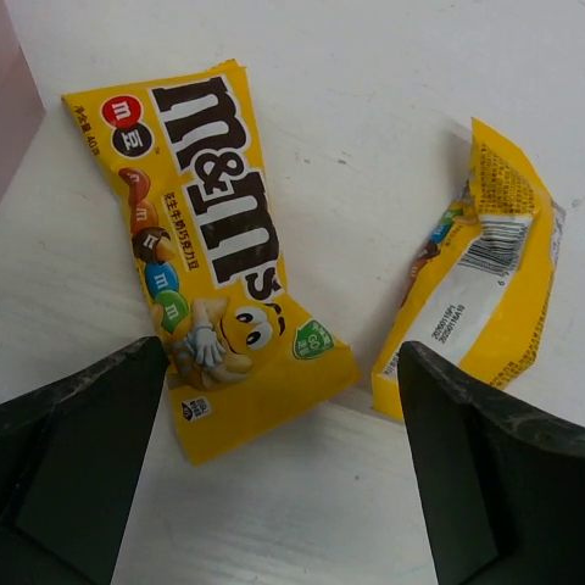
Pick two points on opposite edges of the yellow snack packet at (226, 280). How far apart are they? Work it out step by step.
Real size ≈ 12.3 cm
Edge pixels: (157, 80), (276, 425)
Size in the image = √((276 − 157)² + (425 − 80)²) = 365 px
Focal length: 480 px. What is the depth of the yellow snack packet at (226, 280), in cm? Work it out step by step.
Distance from the camera = focal length × real size ÷ size in the image = 480 × 12.3 ÷ 365 = 16.2 cm
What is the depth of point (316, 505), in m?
0.174
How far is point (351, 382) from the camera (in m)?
0.170
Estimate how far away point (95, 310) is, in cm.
16.0
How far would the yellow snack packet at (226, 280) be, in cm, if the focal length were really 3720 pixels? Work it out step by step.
Distance from the camera = focal length × real size ÷ size in the image = 3720 × 12.3 ÷ 365 = 125.4 cm
